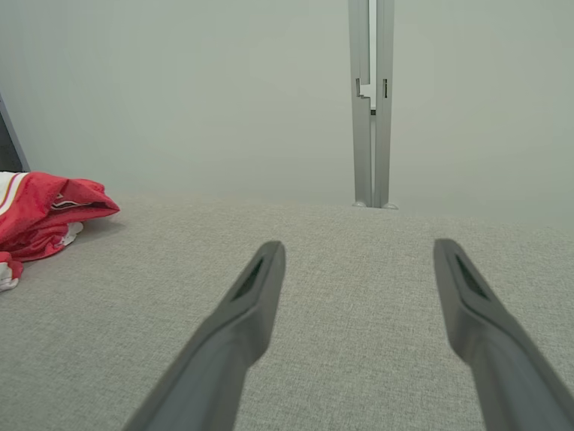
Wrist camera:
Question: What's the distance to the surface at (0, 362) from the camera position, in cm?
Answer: 31.8 cm from the camera.

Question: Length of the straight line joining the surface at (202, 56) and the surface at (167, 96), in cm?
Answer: It comes to 13.6 cm.

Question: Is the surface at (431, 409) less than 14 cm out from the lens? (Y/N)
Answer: N

